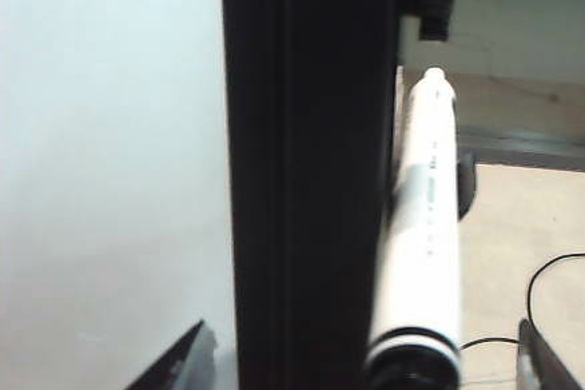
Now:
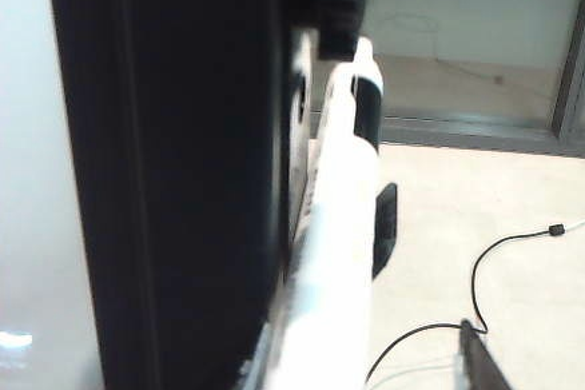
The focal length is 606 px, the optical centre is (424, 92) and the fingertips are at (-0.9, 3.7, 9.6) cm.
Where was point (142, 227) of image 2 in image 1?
[281, 164]
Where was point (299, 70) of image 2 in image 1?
[403, 51]
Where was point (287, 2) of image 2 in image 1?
out of view
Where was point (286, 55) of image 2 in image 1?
[396, 36]
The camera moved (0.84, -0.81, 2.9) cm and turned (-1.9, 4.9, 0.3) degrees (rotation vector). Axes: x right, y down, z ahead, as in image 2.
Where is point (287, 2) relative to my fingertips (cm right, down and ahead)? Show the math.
Match in image 1: out of view, so can't triangulate
Depth ≈ 8.5 cm
Right of the camera = (x - centre x) × depth / focal length = (287 - 424) × 8.5 / 606 = -1.9 cm
Down from the camera = (y - centre y) × depth / focal length = (2 - 92) × 8.5 / 606 = -1.3 cm
Offset = (right, down, depth) - fingertips = (-1.9, -1.3, 8.5) - (-0.9, 3.7, 9.6) = (-1.0, -5.0, -1.1) cm
Is that point where the fingertips would close? no
